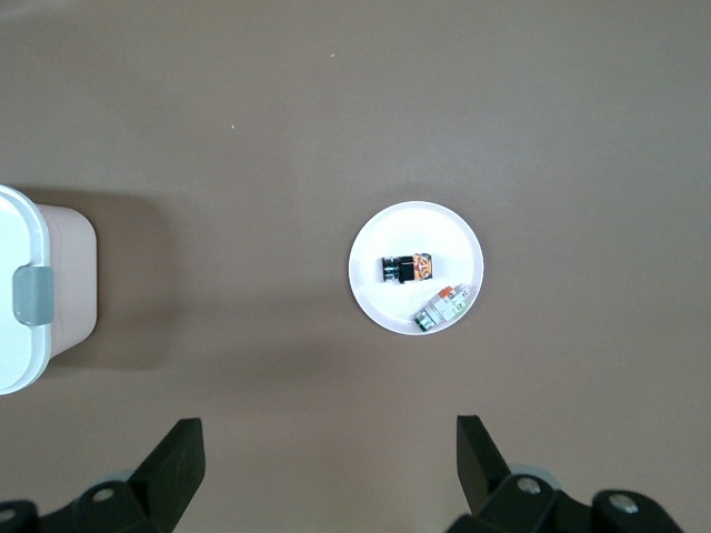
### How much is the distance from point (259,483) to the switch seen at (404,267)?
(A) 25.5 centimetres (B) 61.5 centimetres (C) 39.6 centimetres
(C) 39.6 centimetres

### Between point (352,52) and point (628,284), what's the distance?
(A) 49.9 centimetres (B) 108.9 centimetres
(A) 49.9 centimetres

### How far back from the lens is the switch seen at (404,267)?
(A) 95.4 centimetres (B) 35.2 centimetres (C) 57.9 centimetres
(C) 57.9 centimetres

